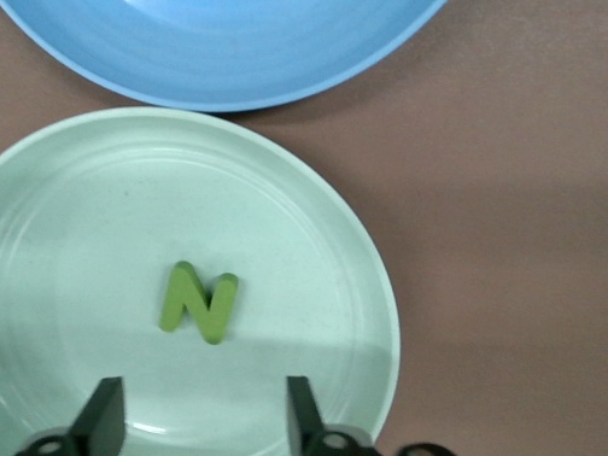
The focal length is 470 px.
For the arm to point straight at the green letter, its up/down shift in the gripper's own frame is 27 mm up.
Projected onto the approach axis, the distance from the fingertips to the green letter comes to 36 mm.
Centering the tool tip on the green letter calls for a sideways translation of 10 mm left.
